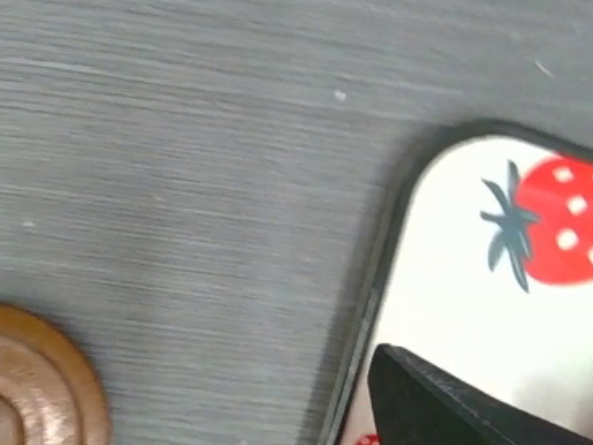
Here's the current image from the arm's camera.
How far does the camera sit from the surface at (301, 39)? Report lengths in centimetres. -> I'd say 31.7 centimetres.
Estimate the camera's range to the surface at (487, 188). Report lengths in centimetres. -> The depth is 32.8 centimetres.
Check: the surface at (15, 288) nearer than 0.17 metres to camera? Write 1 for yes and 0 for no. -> 0
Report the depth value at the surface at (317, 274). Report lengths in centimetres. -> It's 31.2 centimetres away.
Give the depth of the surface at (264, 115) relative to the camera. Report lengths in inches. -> 12.2 inches.
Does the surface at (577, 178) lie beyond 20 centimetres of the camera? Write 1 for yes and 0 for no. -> 1
